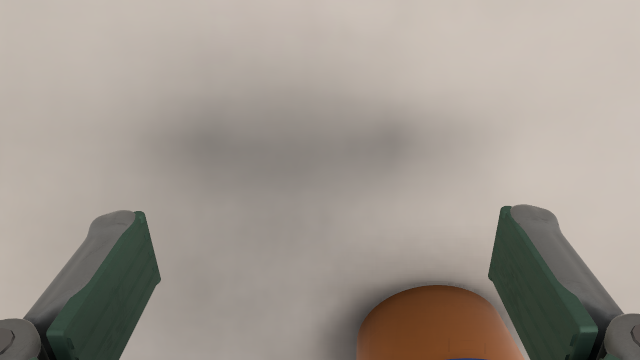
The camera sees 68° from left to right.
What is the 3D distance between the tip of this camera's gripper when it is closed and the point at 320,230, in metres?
0.104

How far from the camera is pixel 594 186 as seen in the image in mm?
226

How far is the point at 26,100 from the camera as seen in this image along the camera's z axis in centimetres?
20.7

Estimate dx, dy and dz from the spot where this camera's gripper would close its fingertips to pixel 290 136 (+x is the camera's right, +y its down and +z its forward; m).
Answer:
(-0.014, -0.037, 0.079)

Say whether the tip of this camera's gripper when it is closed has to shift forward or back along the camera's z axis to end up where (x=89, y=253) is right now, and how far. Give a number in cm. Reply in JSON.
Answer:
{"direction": "back", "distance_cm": 2.3}

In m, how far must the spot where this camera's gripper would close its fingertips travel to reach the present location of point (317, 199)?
0.095

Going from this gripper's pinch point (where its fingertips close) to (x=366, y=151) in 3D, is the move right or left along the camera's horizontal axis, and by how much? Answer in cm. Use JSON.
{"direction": "right", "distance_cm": 2.1}

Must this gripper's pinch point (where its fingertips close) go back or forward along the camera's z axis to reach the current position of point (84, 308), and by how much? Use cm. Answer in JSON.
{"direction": "back", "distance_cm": 3.5}

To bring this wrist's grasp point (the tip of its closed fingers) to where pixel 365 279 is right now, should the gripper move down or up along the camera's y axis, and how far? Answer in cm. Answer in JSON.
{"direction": "down", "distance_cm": 3.6}

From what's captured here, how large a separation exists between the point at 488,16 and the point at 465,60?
1.9cm

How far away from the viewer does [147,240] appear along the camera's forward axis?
13.1cm

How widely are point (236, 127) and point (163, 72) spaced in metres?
0.038

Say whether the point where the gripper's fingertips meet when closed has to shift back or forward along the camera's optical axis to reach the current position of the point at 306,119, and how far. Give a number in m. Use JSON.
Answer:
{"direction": "forward", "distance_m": 0.075}

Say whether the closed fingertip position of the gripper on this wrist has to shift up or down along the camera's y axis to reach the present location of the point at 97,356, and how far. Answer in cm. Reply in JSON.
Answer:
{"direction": "down", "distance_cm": 2.1}

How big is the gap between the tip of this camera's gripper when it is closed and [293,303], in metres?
0.138

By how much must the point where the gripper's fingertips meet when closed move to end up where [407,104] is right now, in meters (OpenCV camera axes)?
(0.038, -0.051, 0.071)

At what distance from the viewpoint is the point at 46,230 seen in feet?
0.787

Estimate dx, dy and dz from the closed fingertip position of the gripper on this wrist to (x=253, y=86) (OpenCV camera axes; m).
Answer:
(-0.029, -0.058, 0.068)

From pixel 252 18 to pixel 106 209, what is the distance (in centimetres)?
12.0

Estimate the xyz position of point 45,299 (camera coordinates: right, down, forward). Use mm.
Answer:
(-58, 25, 100)
